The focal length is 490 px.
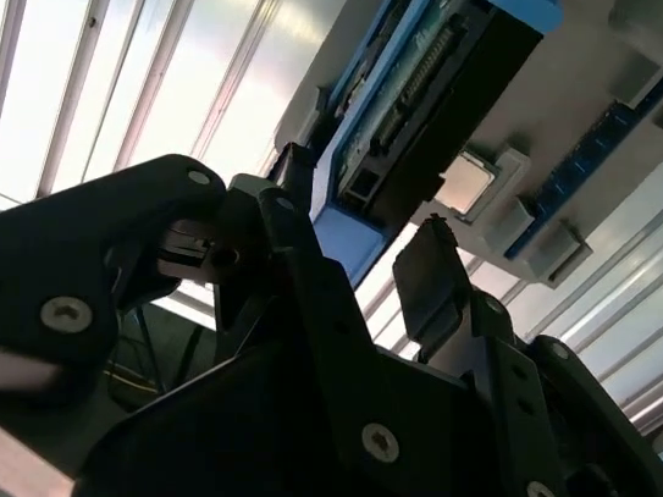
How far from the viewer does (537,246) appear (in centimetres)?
31.8

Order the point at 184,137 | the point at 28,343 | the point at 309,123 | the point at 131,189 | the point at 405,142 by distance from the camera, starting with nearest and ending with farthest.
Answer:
the point at 28,343, the point at 131,189, the point at 405,142, the point at 309,123, the point at 184,137

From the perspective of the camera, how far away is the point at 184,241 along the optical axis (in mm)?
100

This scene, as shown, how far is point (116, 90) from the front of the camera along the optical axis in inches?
11.19

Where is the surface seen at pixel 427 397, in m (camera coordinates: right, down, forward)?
(0.017, 0.026, 0.087)

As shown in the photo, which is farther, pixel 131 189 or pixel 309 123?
pixel 309 123

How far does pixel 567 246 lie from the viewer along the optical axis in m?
0.30

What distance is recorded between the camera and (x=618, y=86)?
26.1cm

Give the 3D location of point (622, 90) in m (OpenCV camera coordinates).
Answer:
(0.157, -0.085, 0.258)

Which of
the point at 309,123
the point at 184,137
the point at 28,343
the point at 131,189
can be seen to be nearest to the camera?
the point at 28,343

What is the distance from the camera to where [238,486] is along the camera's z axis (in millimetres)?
60

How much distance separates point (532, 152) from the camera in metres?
0.28

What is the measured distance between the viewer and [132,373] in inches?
62.12

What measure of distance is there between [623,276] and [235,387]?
0.35m

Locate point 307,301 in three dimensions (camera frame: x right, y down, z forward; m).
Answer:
(-0.004, 0.009, 0.083)

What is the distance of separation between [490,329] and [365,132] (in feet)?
0.22

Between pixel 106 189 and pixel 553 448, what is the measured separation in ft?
0.29

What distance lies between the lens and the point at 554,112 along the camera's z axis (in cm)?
27.2

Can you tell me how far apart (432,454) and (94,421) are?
49 mm

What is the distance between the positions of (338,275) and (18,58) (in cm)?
28.3

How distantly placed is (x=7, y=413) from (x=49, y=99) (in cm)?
28.5

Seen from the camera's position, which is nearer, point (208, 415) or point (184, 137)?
point (208, 415)
